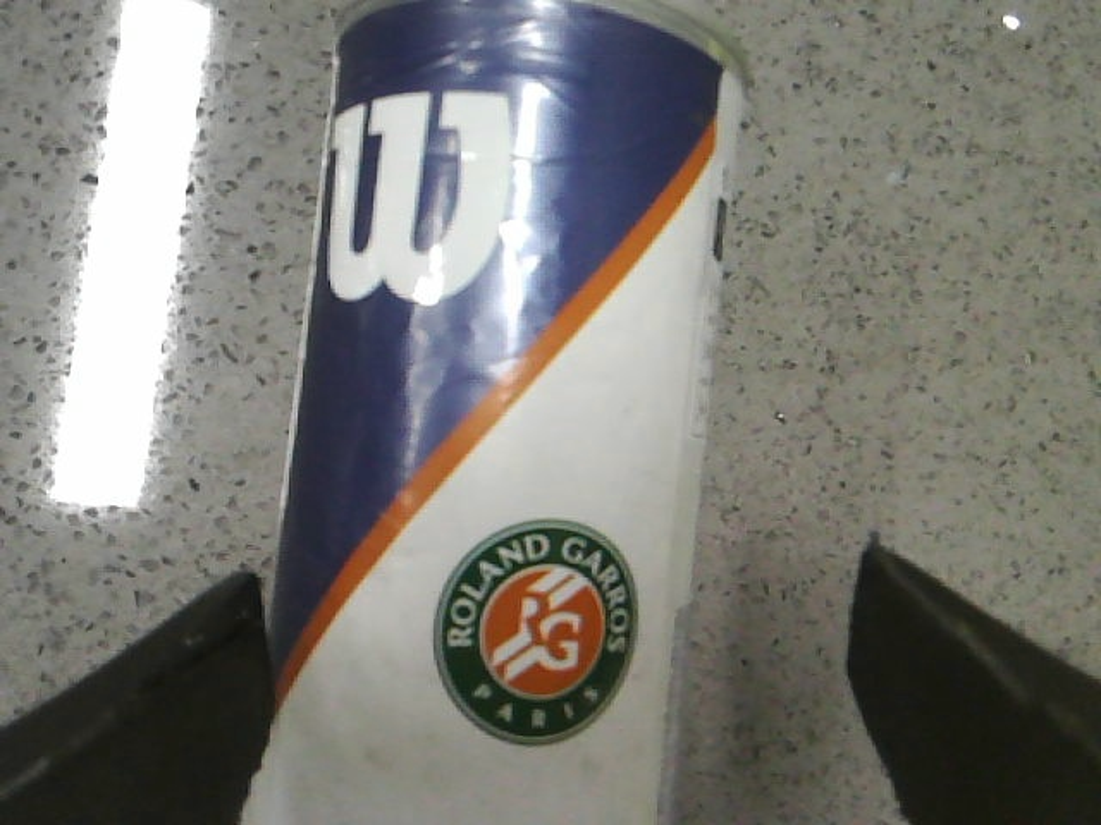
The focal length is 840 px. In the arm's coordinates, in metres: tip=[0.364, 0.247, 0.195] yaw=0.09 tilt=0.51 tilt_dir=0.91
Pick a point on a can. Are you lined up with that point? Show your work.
Can: pixel (518, 415)
Going straight down, the gripper lands at: (566, 624)
Gap right in the picture ≈ -0.006 m
Gap up in the picture ≈ 0.029 m
Picture right, in the arm's axes = (cos(yaw), sin(yaw)) = (cos(0.09), sin(0.09)) = (0.996, 0.090)
Picture up, in the arm's axes = (-sin(yaw), cos(yaw)) = (-0.090, 0.996)
Move = gap right · picture right + gap up · picture up = -0.006 · (0.996, 0.090) + 0.029 · (-0.090, 0.996) = (-0.009, 0.028) m
New position = tip + move = (0.364, 0.247) + (-0.009, 0.028) = (0.355, 0.275) m
Length of the move = √((-0.009)² + 0.028²) = 0.029 m
Lined up (within 0.02 m)? 0.029 ≥ 0.02, so no
